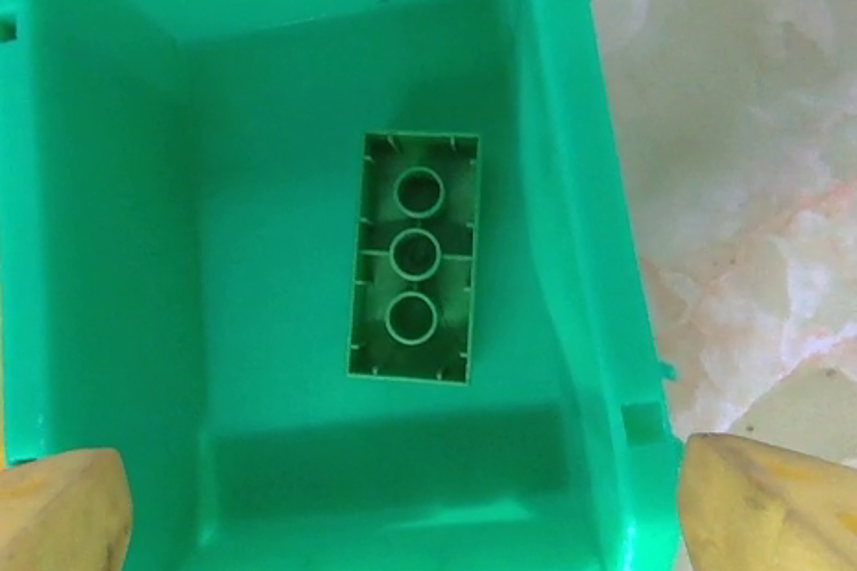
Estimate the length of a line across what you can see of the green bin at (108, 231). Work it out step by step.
Real size ~ 12.1 cm
Opposite edges: (0, 314), (625, 196)
Apparent size = sqrt((625 - 0)**2 + (314 - 196)**2) = 636 px
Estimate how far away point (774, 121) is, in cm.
19.7
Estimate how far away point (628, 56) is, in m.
0.206
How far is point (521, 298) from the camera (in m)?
0.200
